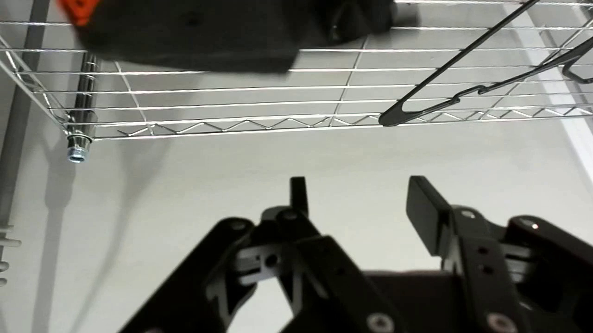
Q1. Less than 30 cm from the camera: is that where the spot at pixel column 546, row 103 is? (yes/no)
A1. no

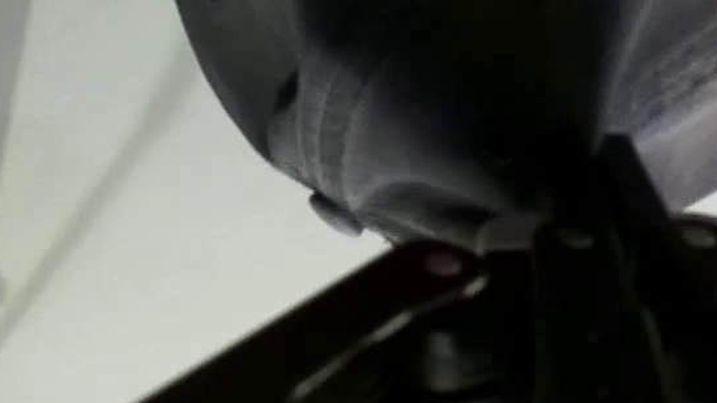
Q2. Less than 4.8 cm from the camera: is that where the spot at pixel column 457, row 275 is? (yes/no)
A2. no

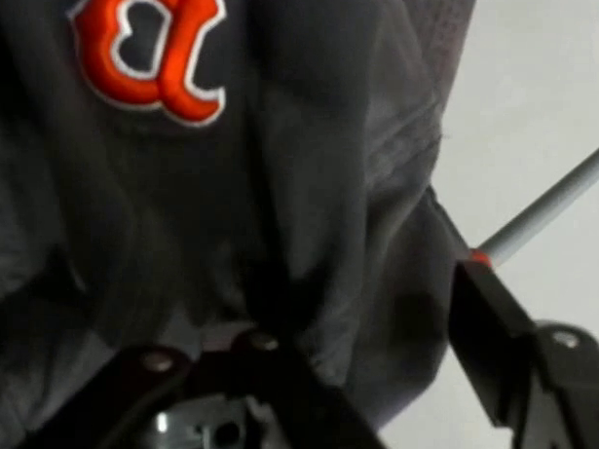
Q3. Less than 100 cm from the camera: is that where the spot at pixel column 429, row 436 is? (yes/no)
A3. yes

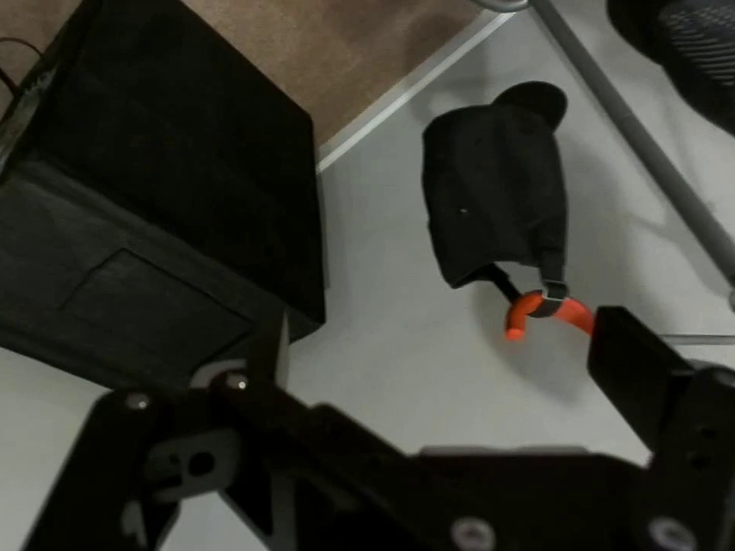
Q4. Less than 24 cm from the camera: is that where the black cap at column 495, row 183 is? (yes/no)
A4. no

